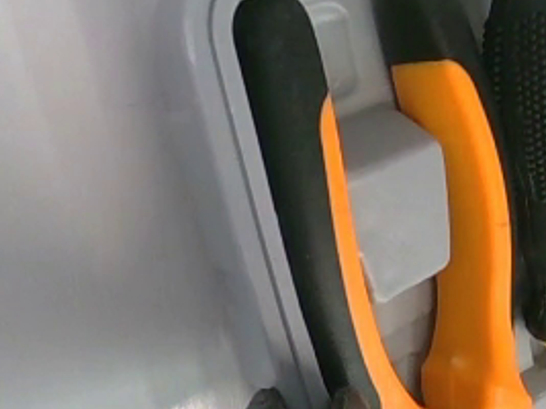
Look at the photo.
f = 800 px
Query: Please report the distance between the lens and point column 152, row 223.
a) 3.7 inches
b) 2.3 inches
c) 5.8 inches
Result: c
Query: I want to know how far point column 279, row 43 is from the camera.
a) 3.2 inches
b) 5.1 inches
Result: b
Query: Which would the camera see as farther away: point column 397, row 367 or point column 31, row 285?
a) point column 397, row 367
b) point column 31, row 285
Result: a
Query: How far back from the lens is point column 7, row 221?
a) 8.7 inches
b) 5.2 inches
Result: b
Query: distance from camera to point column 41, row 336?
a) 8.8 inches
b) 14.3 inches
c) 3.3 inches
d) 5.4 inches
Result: d
